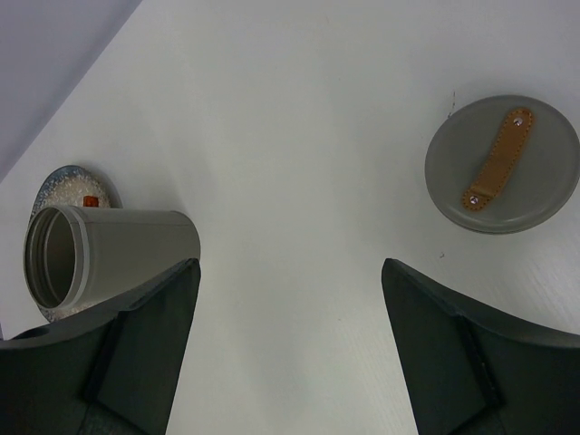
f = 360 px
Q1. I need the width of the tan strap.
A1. Roughly 0.8 inches.

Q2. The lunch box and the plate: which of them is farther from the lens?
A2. That's the plate.

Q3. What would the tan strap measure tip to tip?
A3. 3.3 inches.

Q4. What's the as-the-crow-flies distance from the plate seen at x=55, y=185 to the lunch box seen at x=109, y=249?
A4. They're about 14.2 inches apart.

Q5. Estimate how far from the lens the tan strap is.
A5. It's 10.3 inches away.

